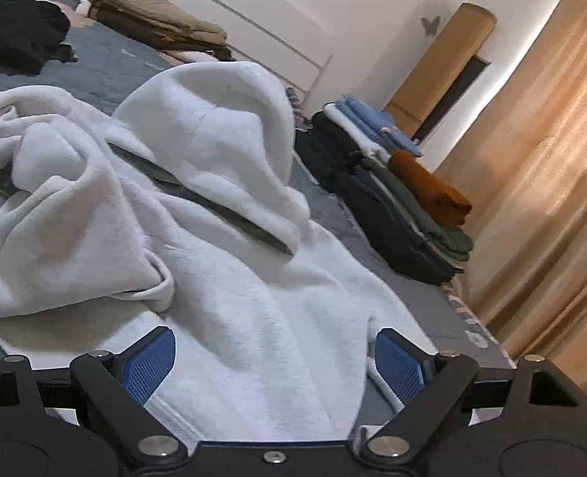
Work out how far the hood at pixel column 212, row 143 is from the surface at column 286, row 116. In centimetres, please. Just the number. Answer: 9.2
Camera distance of the hood at pixel column 212, row 143, in centimetres? Just the number. Answer: 42.2
What distance separates the surface at column 114, row 1 from the surface at column 201, row 38, in centimetres? Just the number. Answer: 41.0
Tell me the distance from the viewpoint to the surface at column 199, row 271. In centimetres, please. Just the number. Answer: 34.9
the surface at column 526, row 48 or the surface at column 201, row 38 nearer to camera Answer: surface at column 201, row 38
Please report the distance between the lens and the surface at column 302, row 475. In centimetres, please. Just the number. Answer: 5.5
